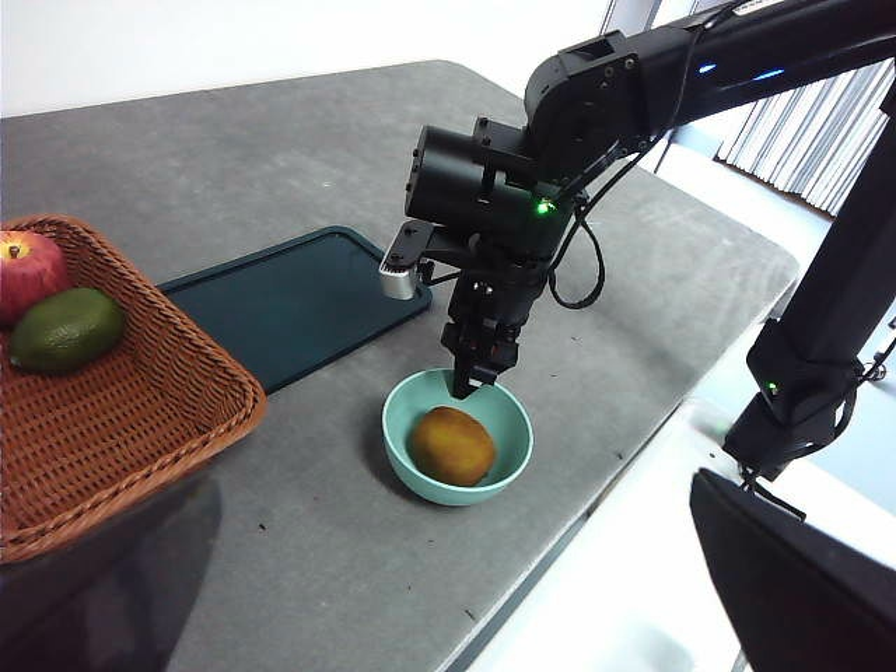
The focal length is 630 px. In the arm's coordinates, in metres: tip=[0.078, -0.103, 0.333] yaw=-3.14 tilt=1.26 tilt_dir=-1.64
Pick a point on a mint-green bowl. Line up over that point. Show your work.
Mint-green bowl: at (424, 391)
Spot straight below the gripper: below the picture
Gap right in the picture ≈ 0.030 m
Gap up in the picture ≈ 0.317 m
Picture right, in the arm's axes = (cos(yaw), sin(yaw)) = (cos(-3.14), sin(-3.14)) = (-1.000, -0.002)
Picture up, in the arm's axes = (-sin(yaw), cos(yaw)) = (0.002, -1.000)
Move = gap right · picture right + gap up · picture up = 0.030 · (-1.000, -0.002) + 0.317 · (0.002, -1.000) = (-0.029, -0.317) m
Goal = tip + move = (0.078, -0.103) + (-0.029, -0.317) = (0.049, -0.420) m
Distance to move = √((-0.029)² + (-0.317)²) = 0.318 m
Already lined up (within 0.02 m)? 0.318 ≥ 0.02, so no
